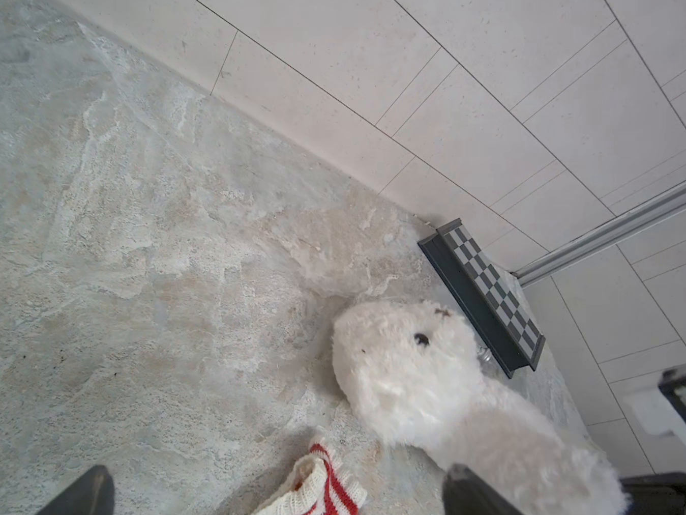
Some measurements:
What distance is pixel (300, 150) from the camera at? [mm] 522
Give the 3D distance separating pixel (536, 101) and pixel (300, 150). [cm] 35.5
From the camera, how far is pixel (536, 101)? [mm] 589
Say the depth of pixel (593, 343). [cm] 79.0
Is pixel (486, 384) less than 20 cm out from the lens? no
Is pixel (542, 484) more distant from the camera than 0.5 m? no
